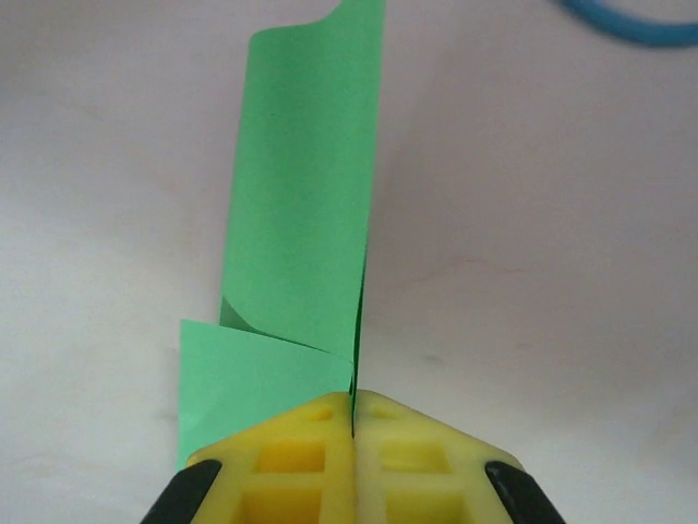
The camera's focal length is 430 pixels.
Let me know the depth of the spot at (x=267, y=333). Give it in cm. 16.4 centimetres.
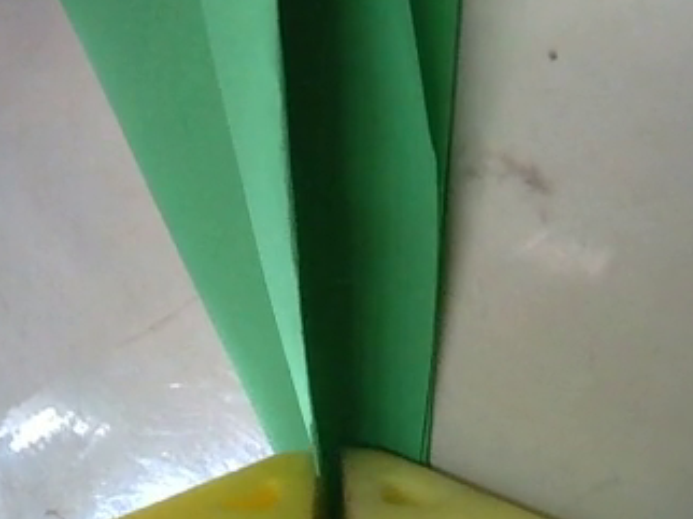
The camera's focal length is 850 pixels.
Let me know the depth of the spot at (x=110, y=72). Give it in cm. 11.1 centimetres.
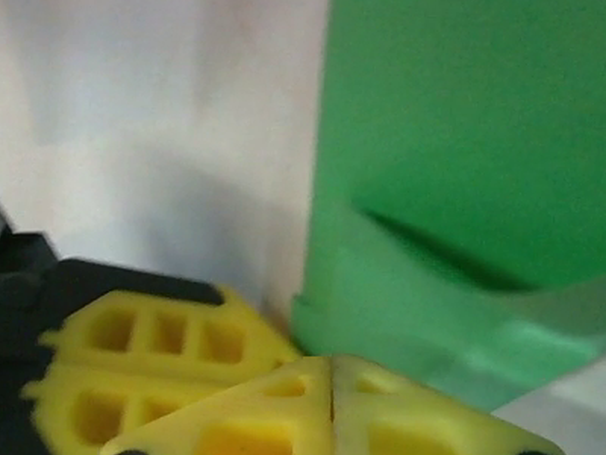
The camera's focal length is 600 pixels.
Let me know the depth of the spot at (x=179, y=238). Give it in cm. 18.5 centimetres.
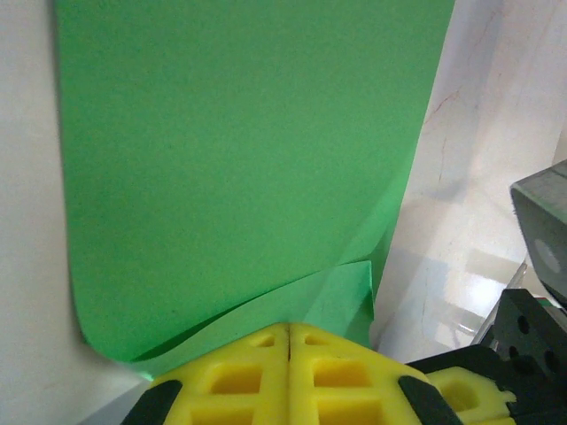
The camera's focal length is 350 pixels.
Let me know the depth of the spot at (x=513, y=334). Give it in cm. 12.9 centimetres.
